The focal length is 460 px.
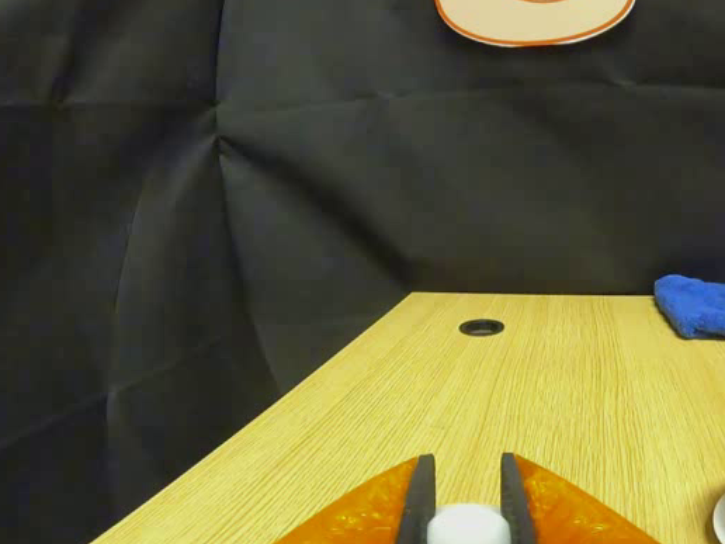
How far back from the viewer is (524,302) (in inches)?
23.68

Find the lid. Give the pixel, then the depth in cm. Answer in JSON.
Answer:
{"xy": [468, 536], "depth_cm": 9.7}

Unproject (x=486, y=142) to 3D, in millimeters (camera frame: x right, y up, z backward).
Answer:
(158, 196, -555)

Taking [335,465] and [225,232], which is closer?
[335,465]

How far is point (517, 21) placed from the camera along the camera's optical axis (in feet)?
1.561

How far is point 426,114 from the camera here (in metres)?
0.570

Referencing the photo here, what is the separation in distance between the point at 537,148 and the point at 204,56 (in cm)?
50.5

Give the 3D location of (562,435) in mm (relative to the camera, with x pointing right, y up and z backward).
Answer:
(147, -143, -296)

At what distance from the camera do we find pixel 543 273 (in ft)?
1.969

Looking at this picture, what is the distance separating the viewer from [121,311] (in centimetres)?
51.0

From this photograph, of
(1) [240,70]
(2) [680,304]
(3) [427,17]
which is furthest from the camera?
(1) [240,70]

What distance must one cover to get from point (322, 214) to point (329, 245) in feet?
0.177

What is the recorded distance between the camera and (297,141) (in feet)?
2.075

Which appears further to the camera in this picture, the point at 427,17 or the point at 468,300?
the point at 468,300

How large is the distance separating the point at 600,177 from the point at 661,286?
0.194 metres

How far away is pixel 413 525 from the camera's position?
10.0 centimetres

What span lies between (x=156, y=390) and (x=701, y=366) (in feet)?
2.141

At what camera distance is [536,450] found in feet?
0.932
